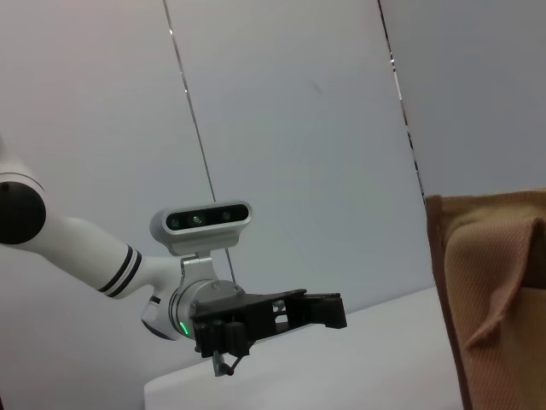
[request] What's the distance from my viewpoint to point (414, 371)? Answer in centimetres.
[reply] 69.3cm
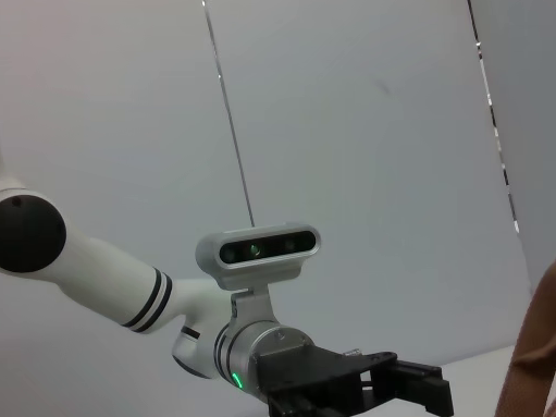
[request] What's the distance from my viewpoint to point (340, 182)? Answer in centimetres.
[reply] 95.2cm
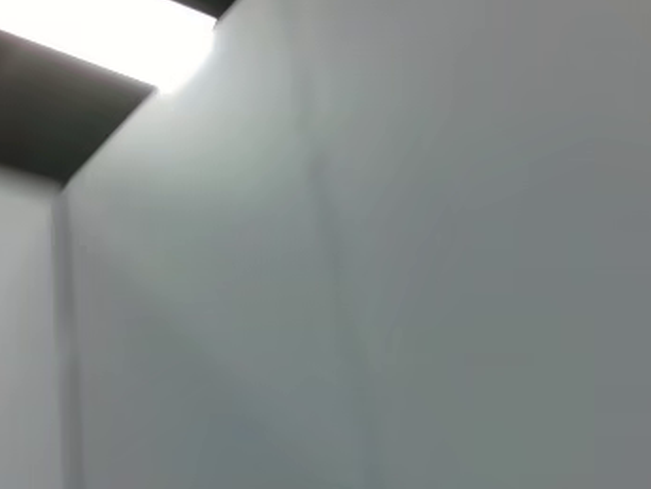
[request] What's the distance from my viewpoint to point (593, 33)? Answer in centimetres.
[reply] 63.5cm
